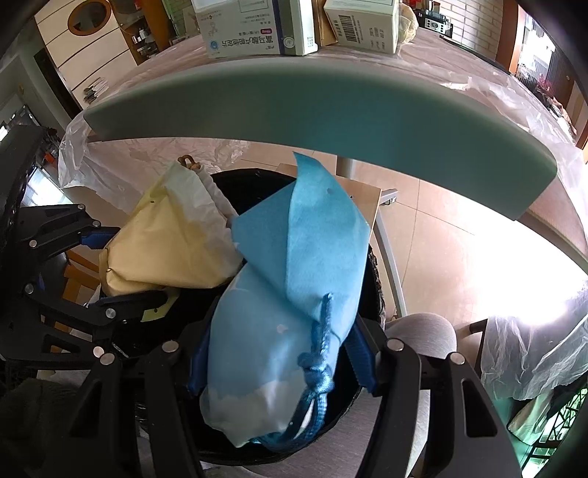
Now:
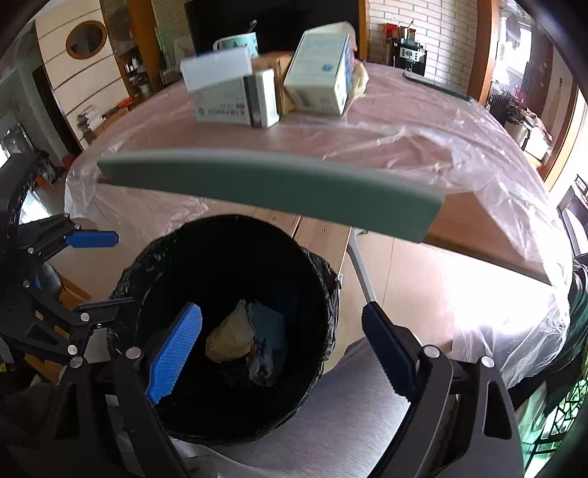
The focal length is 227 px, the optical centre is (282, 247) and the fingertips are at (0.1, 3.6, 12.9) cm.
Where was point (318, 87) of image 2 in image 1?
[370, 14]
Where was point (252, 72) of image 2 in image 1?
out of view
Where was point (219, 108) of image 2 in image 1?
[238, 37]
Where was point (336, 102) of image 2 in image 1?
[391, 37]
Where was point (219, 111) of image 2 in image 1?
[237, 42]
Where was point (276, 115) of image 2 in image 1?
[314, 44]
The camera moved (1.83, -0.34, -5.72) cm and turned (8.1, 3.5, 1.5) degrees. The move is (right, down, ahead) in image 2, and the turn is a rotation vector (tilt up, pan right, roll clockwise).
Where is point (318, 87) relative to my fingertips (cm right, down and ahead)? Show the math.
Match in image 1: (370, 14)
Lens distortion: too large to triangulate
Depth ≈ 15.2 cm
Right of the camera ≈ 3.0 cm
Down from the camera ≈ -13.2 cm
From the fingertips = (right, down, depth) - fingertips = (3.0, -13.2, 15.2) - (0.1, 3.6, 12.9) = (2.9, -16.8, 2.3) cm
Would the fingertips close on that exact spot? no
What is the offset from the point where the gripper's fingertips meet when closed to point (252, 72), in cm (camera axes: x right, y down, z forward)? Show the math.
Match in image 1: out of view, so can't triangulate
Depth ≈ 14.2 cm
Right of the camera ≈ -2.5 cm
Down from the camera ≈ -14.2 cm
From the fingertips = (right, down, depth) - fingertips = (-2.5, -14.2, 14.2) - (0.1, 3.6, 12.9) = (-2.6, -17.8, 1.3) cm
Would the fingertips close on that exact spot? no
